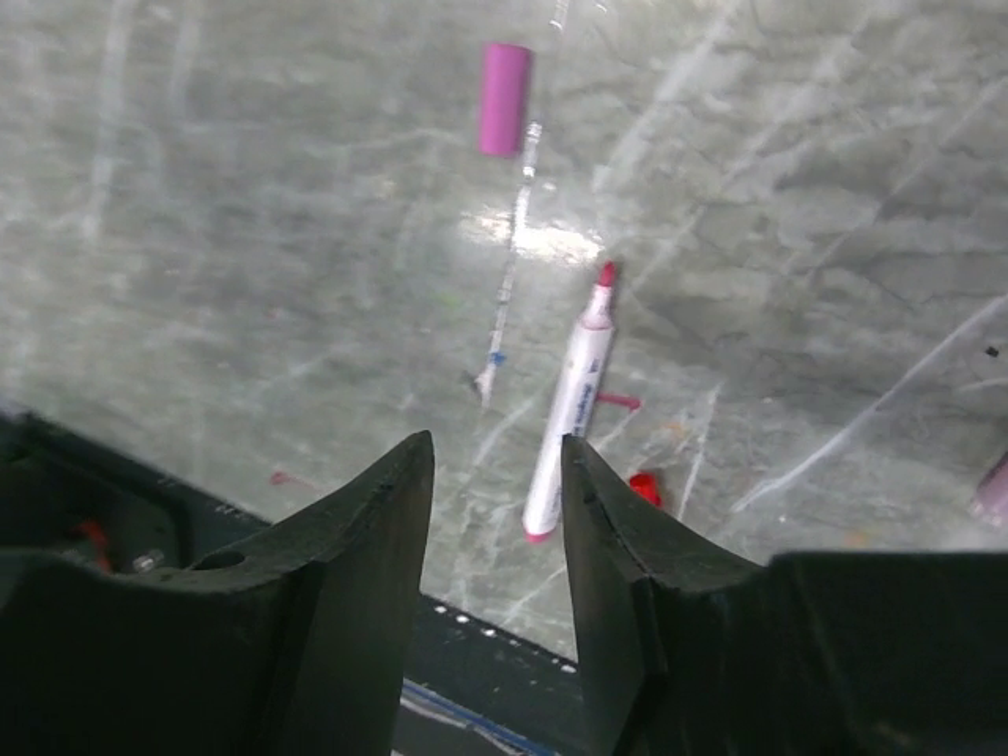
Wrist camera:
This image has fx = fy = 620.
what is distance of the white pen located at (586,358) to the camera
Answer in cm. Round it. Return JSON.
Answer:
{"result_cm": 21}
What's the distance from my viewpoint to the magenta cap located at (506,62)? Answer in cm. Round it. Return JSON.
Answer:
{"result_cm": 18}
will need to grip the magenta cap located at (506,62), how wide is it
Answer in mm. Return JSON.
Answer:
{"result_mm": 13}
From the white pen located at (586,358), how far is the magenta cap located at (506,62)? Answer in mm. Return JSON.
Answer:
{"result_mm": 94}
